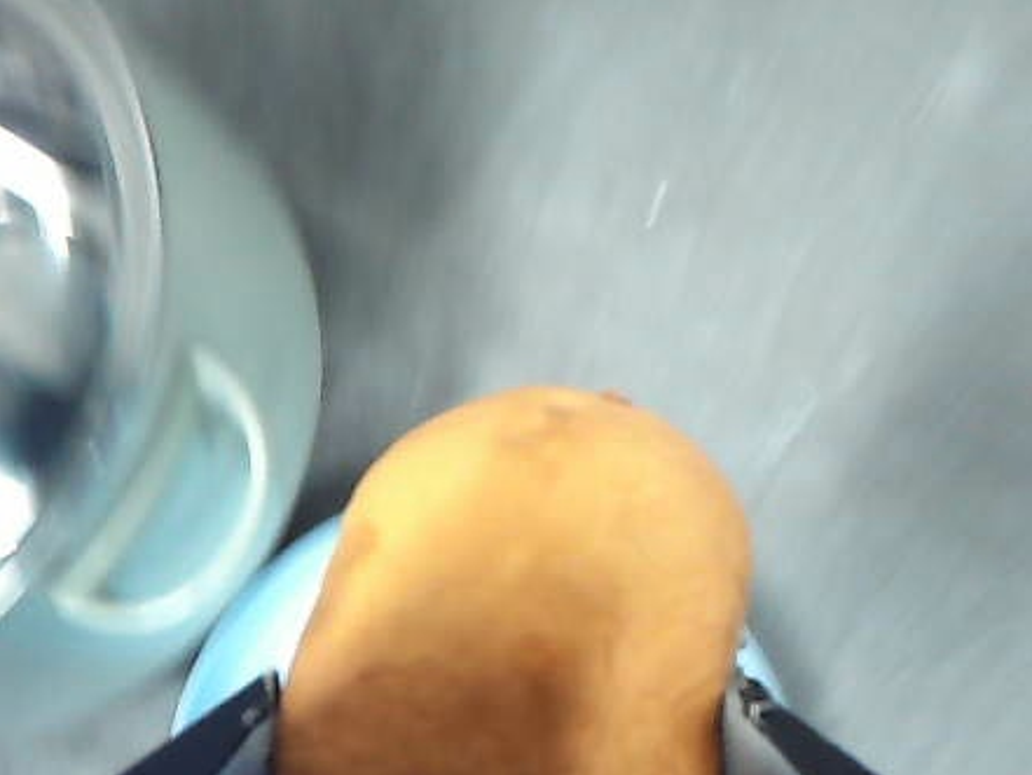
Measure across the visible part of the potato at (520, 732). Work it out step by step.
Physical size ≈ 5.0 cm
Endpoints: (284, 704), (716, 757)
Size in the image = sqrt((716 - 284)^2 + (757 - 704)^2) = 435 px
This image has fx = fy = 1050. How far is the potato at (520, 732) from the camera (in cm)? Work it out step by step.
Depth = focal length * physical size / size in the image = 1050 * 5.0 / 435 = 12.1 cm
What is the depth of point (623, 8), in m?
0.390
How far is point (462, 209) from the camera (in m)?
0.387
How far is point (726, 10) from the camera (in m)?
0.384
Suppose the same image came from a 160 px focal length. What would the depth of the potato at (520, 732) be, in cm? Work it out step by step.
Depth = focal length * physical size / size in the image = 160 * 5.0 / 435 = 1.8 cm
